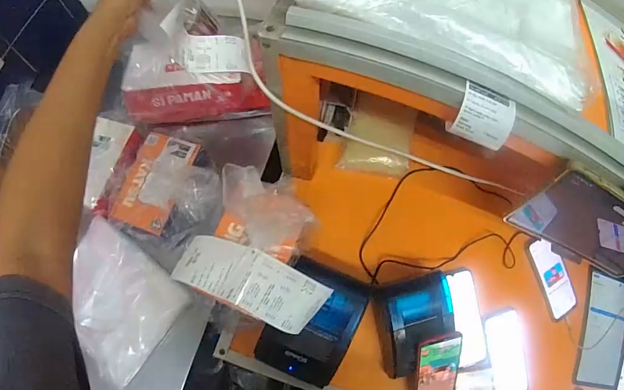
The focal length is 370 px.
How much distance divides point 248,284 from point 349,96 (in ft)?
1.255

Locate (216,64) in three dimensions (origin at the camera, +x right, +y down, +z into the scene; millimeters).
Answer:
(-131, -194, 508)

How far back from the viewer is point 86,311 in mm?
559

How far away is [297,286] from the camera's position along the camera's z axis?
47.8cm

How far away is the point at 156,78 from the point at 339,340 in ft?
1.517

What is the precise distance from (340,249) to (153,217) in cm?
31.5

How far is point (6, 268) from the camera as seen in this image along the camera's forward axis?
0.190 m

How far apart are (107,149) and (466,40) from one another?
60.1 cm

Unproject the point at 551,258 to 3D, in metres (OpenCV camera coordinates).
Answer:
(0.486, 0.104, 0.627)

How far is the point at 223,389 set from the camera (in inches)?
38.60

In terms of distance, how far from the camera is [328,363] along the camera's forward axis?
49.9cm

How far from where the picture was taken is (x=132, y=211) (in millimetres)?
569

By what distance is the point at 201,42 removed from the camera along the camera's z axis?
0.522 m

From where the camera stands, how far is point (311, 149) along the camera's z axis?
0.569 metres

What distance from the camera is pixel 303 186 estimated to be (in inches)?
26.12

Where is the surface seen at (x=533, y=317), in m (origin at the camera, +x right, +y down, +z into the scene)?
(0.432, 0.210, 0.590)

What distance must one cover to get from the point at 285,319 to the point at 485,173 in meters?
0.503

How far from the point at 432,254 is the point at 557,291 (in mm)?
289
